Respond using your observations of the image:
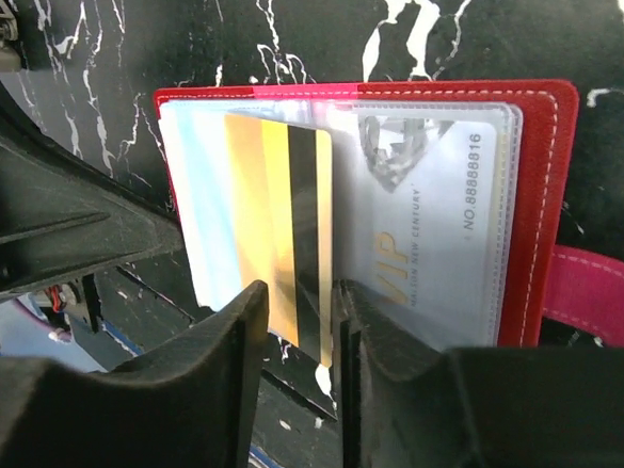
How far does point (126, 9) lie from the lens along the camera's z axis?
0.18 meters

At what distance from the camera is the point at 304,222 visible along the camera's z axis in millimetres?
141

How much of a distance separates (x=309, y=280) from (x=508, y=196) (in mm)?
73

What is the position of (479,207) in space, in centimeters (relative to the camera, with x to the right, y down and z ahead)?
(4.3, -0.7, 10.6)

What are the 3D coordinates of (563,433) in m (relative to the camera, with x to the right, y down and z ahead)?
(0.018, 0.015, 0.030)

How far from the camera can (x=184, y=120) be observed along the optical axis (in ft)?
0.55

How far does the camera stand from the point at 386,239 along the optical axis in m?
0.13

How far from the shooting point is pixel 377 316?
104 mm

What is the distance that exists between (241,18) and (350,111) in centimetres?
5.7

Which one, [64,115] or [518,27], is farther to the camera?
[64,115]

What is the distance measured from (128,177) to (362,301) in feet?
0.55

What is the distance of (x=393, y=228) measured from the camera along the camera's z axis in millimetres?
123

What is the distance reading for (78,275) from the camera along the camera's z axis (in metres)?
0.18

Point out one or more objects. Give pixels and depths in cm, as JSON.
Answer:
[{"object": "yellow card", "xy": [270, 226], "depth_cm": 15.5}, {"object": "VIP card", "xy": [440, 216], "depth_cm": 11.3}]

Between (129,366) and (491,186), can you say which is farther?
(491,186)

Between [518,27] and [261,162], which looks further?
[261,162]

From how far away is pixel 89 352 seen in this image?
1.245 ft

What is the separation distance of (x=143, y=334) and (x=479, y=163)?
26.7 cm
